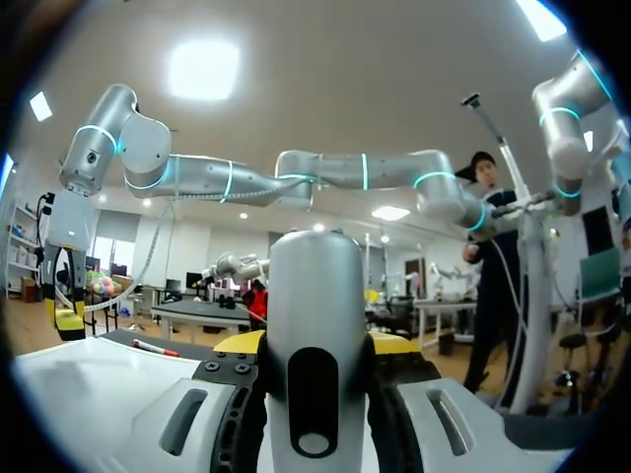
- true distance pixel [187, 105] to pixel [427, 214]: 2.38 m
- pixel [289, 144] observed depth: 2.36 m
- pixel [187, 105] depth value: 1.50 m
- point-to-point distance pixel [467, 154]–pixel [289, 144]: 2.44 m
- camera-to-pixel [383, 203] distance: 3.87 m
- additional distance pixel [383, 210] beyond pixel [305, 130]: 1.99 m
- Euclidean distance pixel [383, 203] to pixel [305, 130]: 2.28 m
- farther item, pixel [467, 154] vs pixel [427, 214]: Pixel [467, 154]
